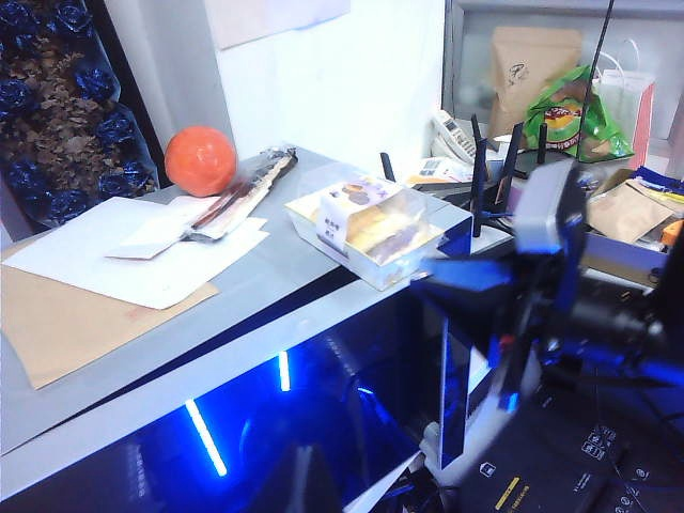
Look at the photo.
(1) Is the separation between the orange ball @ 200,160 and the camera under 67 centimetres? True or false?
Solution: true
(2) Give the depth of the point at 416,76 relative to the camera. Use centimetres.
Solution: 109.4 centimetres, roughly.
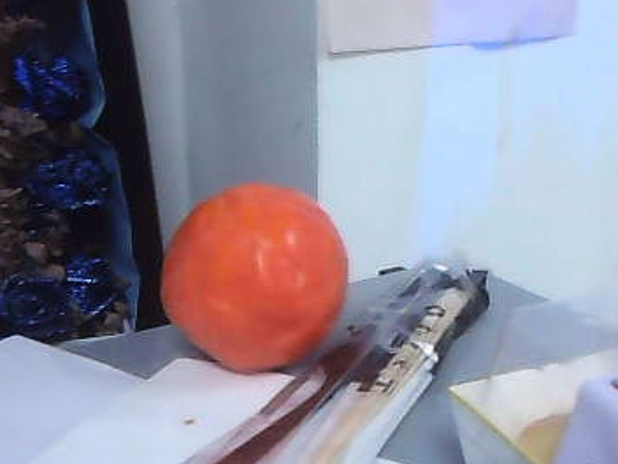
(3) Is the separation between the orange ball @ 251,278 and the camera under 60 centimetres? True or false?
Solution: true
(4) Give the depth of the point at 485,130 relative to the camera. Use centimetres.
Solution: 67.1 centimetres, roughly.
